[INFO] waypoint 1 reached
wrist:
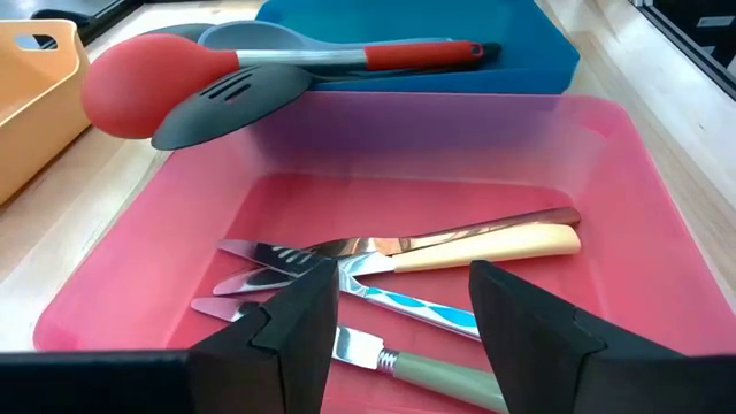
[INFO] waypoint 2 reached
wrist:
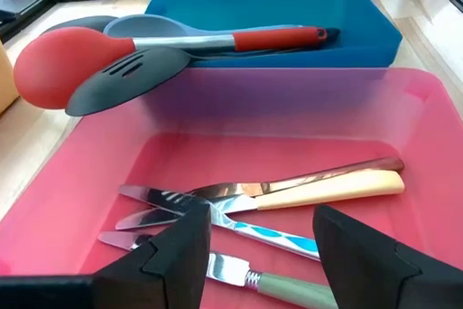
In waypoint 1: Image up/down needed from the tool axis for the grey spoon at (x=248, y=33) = up
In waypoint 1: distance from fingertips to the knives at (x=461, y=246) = 120 mm
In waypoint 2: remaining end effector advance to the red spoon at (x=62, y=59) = 161 mm
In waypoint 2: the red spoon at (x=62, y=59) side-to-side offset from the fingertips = left by 156 mm
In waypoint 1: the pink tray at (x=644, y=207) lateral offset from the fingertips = right by 124 mm
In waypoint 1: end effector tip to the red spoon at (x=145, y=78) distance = 233 mm
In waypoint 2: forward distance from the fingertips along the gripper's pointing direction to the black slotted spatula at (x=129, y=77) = 123 mm
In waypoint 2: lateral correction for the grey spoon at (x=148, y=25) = left by 93 mm
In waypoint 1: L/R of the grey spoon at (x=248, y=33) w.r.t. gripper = left
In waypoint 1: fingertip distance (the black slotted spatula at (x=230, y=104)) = 156 mm
